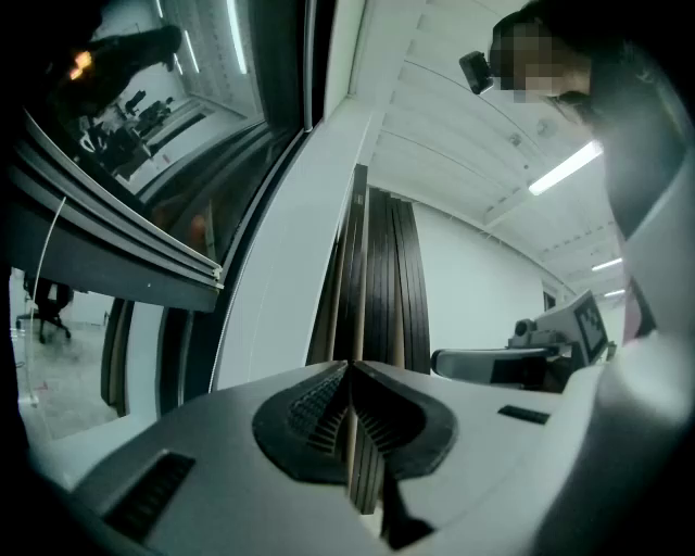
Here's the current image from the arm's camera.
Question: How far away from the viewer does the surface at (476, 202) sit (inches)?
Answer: That's 62.7 in.

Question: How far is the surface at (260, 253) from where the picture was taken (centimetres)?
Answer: 48.0 cm from the camera.

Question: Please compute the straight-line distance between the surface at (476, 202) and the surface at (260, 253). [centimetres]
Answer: They're about 232.3 cm apart.

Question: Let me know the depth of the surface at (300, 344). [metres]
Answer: The depth is 0.441 m.

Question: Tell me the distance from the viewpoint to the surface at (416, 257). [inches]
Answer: Roughly 28.9 in.

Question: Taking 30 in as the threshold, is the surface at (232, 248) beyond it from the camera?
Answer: nope

